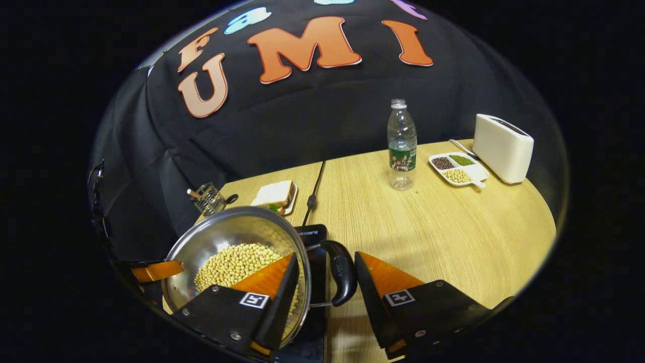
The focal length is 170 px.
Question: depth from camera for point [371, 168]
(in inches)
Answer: 17.3 inches

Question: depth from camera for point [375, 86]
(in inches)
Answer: 16.6 inches

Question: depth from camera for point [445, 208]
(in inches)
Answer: 9.9 inches

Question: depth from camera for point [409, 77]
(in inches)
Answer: 14.9 inches

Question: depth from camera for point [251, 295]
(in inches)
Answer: 2.6 inches

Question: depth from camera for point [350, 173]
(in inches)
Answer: 17.5 inches

